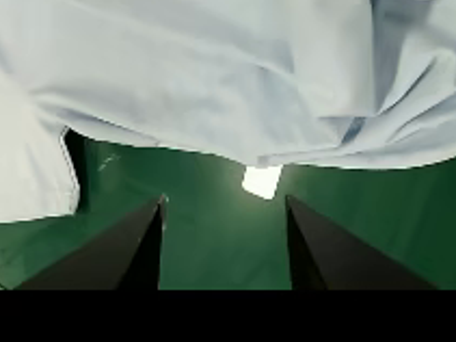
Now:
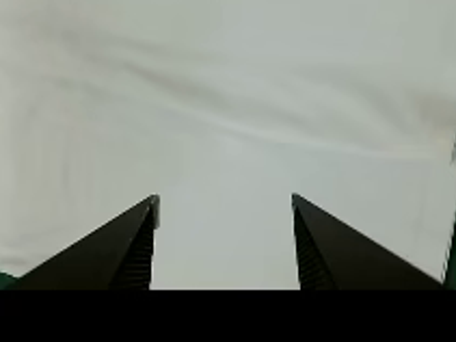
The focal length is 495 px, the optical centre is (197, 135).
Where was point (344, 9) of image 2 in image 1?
out of view
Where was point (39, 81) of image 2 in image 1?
[133, 15]
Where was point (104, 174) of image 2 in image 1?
[199, 135]
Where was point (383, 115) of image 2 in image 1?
out of view
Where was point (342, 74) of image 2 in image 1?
out of view
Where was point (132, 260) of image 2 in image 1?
on the gripper
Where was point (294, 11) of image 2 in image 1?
out of view
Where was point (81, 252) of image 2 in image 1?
on the gripper
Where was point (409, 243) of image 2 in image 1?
out of view
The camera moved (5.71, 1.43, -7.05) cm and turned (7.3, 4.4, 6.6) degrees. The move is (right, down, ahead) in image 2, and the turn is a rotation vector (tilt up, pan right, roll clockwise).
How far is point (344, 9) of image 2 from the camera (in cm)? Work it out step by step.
In image 1: out of view, so can't triangulate
Depth by eye: about 33.5 cm
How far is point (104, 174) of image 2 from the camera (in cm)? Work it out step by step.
In image 1: (199, 135)
Lens distortion: small
Without the rotation = (199, 135) rotated by (-7.3, -4.4, -6.6) degrees = (164, 200)
Parallax in x = 164 - 104 = 60 px
Pixels from centre = 164 - 197 = -33 px
Depth = (focal length * move right - pixels from centre * move ahead) / parallax = (495 * 5.71 - (-33) * (-7.05)) / 60 = (2826.45 - 232.65) / 60 = 2593.8 / 60 = 43.2 cm
